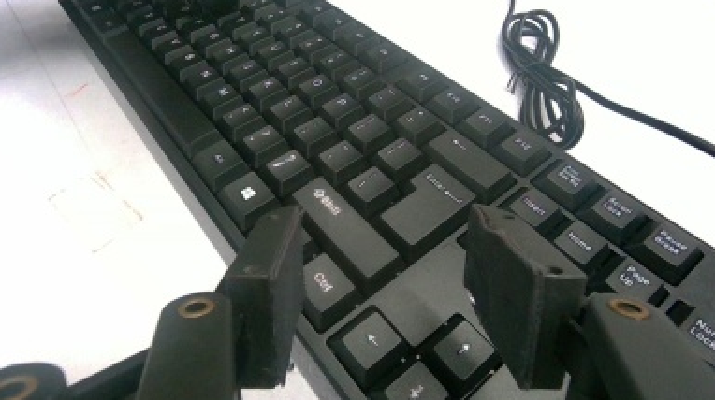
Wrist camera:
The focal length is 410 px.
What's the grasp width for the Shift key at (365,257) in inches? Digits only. 0.7
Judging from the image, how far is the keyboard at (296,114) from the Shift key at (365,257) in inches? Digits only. 3.0
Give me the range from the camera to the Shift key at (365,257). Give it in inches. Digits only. 5.4
